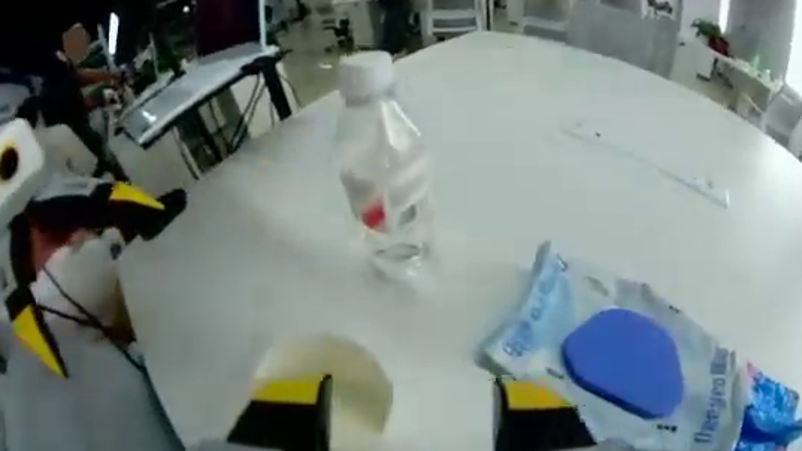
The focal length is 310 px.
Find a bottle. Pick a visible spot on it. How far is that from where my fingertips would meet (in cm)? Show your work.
Where the fingertips would meet: pixel (435, 369), depth ~ 12.8 cm
Bottle: pixel (383, 156), depth ~ 17.7 cm
Forward = object depth - fingertip depth = 17.7 - 12.8 = 4.9 cm
Right of the fingertips ~ -2.6 cm
Down from the fingertips ~ -10.5 cm
Total distance = sqrt(forward**2 + right**2 + down**2) = sqrt(4.9**2 + (-2.6)**2 + (-10.5)**2) = 11.9 cm
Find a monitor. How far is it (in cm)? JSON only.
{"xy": [230, 2], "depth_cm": 36.7}
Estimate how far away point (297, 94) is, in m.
2.717
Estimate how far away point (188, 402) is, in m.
0.200
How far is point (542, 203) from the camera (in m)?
0.305
